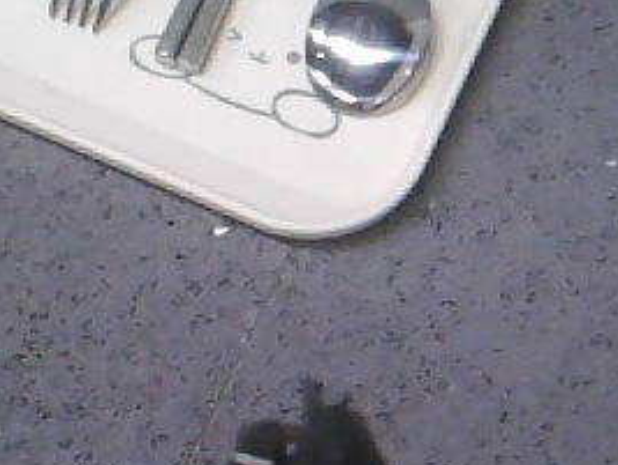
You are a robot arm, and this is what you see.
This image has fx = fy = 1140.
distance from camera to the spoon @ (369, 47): 13.3 in.
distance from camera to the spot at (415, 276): 12.3 in.
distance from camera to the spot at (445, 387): 11.8 in.
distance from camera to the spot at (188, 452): 11.6 in.
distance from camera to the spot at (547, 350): 12.0 in.
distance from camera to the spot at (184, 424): 11.7 in.
